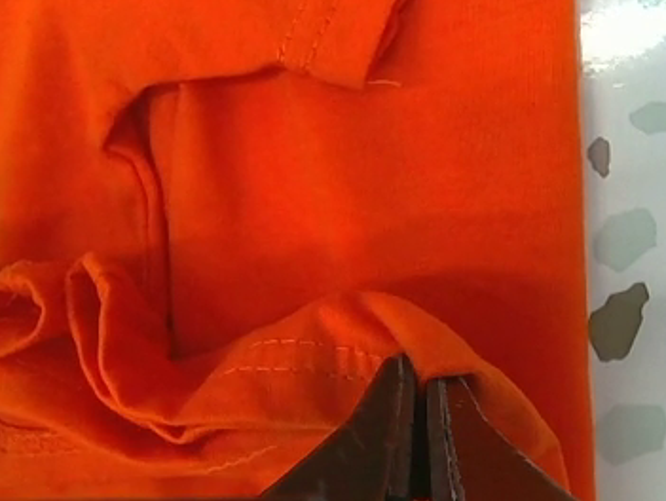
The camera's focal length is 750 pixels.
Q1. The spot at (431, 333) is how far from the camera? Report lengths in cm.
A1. Roughly 14.1 centimetres from the viewpoint.

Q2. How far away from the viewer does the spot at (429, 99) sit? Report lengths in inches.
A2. 6.7 inches or so.

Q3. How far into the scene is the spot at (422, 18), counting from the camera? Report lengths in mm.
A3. Its depth is about 166 millimetres.

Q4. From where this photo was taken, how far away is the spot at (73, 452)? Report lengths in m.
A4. Somewhere near 0.190 metres.

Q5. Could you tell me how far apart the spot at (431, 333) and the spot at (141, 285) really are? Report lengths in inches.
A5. Somewhere around 3.6 inches.

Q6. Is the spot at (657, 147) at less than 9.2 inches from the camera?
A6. yes

